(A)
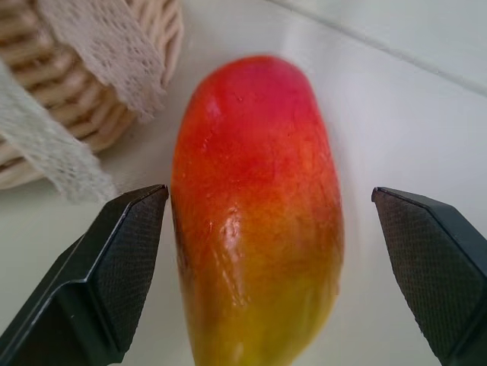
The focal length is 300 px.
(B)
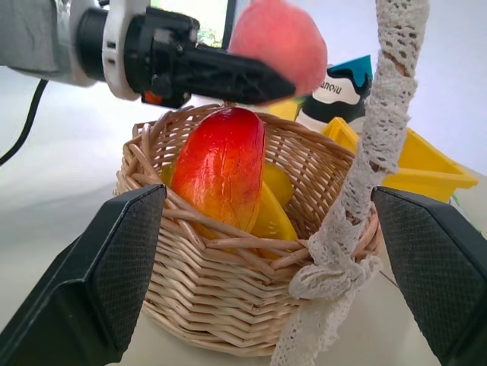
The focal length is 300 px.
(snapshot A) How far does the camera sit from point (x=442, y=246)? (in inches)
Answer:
2.6
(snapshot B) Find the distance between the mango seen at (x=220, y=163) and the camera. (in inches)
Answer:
7.0
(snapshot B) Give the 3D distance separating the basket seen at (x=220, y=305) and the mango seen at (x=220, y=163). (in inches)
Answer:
3.1
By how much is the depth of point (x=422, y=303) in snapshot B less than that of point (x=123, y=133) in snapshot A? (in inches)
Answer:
2.1
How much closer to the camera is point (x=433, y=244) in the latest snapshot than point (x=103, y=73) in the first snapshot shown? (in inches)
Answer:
1.2
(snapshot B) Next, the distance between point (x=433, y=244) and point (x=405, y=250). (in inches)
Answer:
0.5
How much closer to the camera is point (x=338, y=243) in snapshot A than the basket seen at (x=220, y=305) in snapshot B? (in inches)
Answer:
2.9
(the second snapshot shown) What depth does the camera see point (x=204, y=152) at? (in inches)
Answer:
7.1
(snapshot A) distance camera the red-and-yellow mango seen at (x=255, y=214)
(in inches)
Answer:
3.1
